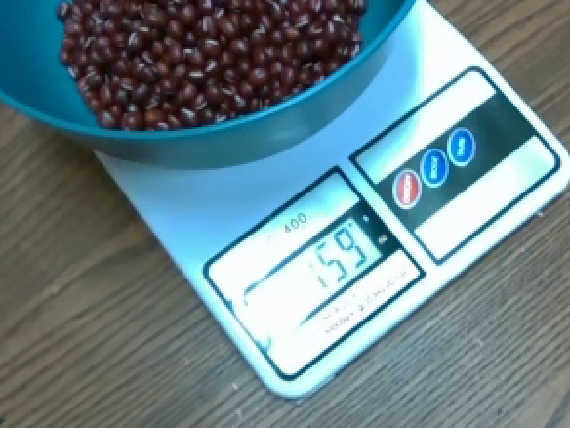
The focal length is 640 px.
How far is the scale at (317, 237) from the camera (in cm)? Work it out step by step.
Physical span ≈ 15.1 cm
Edges: (192, 284), (489, 65)
Apparent span = √((489 − 192)² + (284 − 65)²) = 369 px
Distance = focal length × physical span / apparent span = 640 × 15.1 / 369 = 26.2 cm
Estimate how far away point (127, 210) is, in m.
0.275
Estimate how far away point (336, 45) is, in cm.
23.2
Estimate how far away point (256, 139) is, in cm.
19.3
